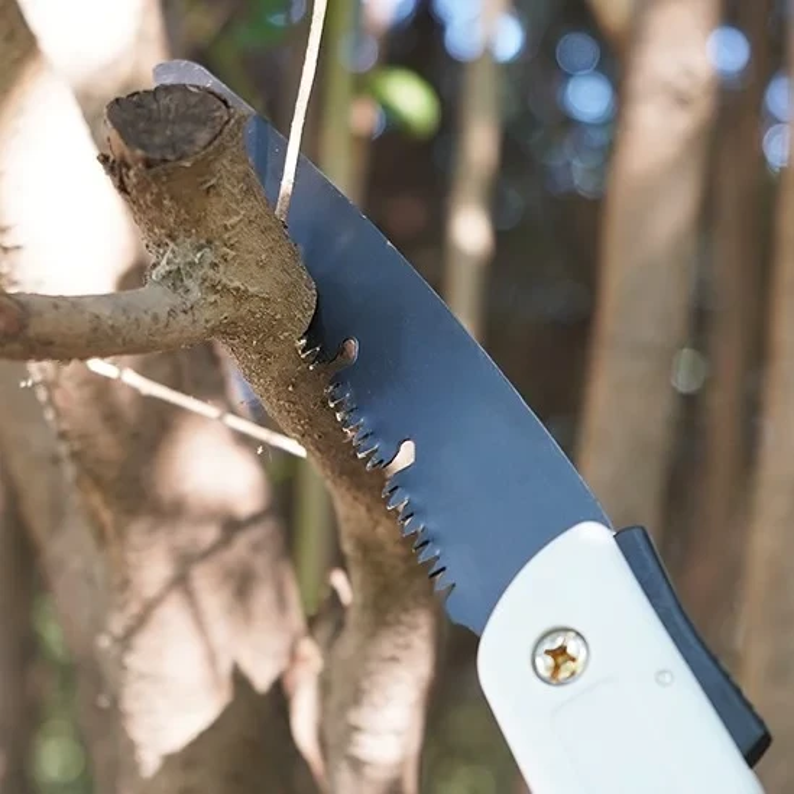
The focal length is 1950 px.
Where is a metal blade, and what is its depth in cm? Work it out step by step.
Location: (421, 392)
Edges: (182, 62), (525, 561)
Apparent size = √((525 − 182)² + (561 − 62)²) = 606 px
Real size ≈ 12.1 cm
Depth = focal length × real size ÷ apparent size = 1950 × 12.1 ÷ 606 = 38.9 cm
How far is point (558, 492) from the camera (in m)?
0.385
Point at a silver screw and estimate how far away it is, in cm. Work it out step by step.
Location: (560, 655)
Edges: (541, 680), (577, 632)
Apparent size = √((577 − 541)² + (680 − 632)²) = 60 px
Real size ≈ 1.2 cm
Depth = focal length × real size ÷ apparent size = 1950 × 1.2 ÷ 60 = 39.0 cm
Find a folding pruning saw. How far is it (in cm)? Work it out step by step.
Location: (508, 524)
Edges: (184, 61), (687, 790)
Apparent size = √((687 − 184)² + (790 − 61)²) = 886 px
Real size ≈ 17.4 cm
Depth = focal length × real size ÷ apparent size = 1950 × 17.4 ÷ 886 = 38.3 cm
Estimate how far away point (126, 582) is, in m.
0.470
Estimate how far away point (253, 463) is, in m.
0.493
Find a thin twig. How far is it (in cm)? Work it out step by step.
Location: (195, 405)
Edges: (86, 362), (305, 451)
Apparent size = √((305 − 86)² + (451 − 362)²) = 236 px
Real size ≈ 5.3 cm
Depth = focal length × real size ÷ apparent size = 1950 × 5.3 ÷ 236 = 43.8 cm
